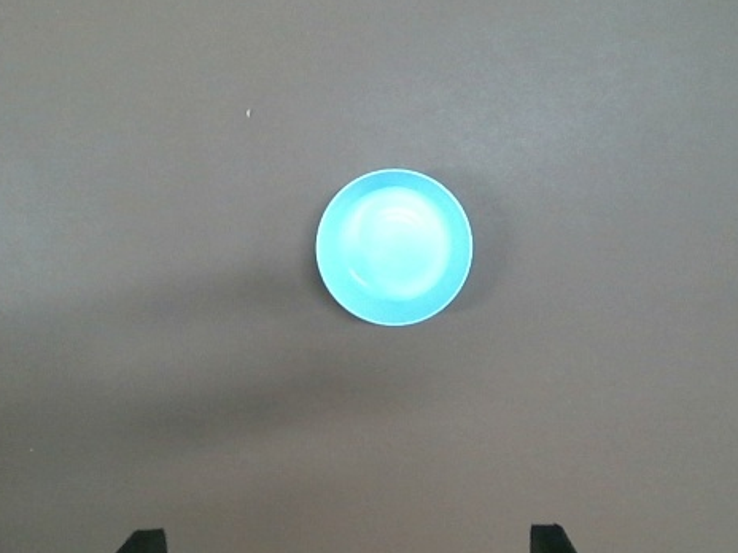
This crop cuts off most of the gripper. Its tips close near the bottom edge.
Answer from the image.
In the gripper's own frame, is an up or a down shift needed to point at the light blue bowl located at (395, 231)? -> The gripper should go up.
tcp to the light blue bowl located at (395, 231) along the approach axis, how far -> It's 35.8 centimeters.
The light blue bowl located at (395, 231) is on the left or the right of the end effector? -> My answer: right.
